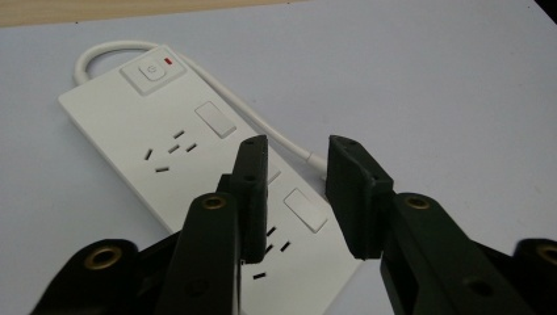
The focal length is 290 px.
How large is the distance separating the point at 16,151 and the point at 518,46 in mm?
546

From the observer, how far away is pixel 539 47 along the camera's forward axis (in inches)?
15.15

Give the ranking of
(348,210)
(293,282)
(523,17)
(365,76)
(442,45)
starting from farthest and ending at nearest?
(523,17), (442,45), (365,76), (293,282), (348,210)

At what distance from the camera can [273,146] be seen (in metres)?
0.235

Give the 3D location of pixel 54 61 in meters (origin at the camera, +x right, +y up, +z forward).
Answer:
(-0.176, 0.076, 0.222)

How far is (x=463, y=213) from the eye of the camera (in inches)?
9.75

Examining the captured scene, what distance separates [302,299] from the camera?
0.551 feet

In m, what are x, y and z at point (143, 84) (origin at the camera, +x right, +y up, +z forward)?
(-0.095, 0.052, 0.201)

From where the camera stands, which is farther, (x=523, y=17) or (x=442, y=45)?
(x=523, y=17)

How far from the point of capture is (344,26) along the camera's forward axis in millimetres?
314

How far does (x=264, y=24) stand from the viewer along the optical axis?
0.289m

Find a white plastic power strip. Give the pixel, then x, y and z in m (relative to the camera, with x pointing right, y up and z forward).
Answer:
(197, 171), at (-0.053, -0.009, 0.186)

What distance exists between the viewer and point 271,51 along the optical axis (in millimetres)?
276

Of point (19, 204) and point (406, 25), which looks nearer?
point (19, 204)

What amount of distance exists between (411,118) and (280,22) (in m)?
0.165

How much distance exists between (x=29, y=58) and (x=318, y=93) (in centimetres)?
23.5

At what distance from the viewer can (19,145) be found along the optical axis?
191 mm

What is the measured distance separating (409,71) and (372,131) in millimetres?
100
